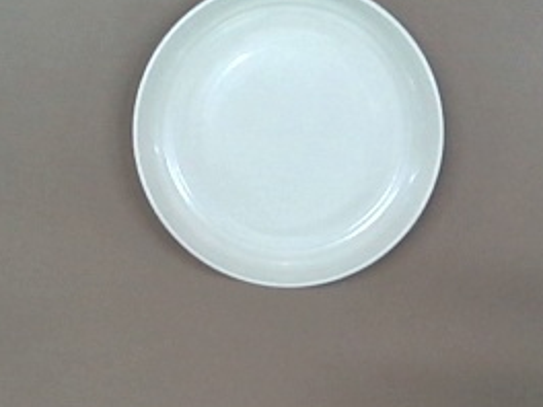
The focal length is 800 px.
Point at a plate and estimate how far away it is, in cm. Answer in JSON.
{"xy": [286, 107], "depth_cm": 52.5}
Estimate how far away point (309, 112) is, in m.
0.526
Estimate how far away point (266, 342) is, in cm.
56.3
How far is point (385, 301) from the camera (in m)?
0.558
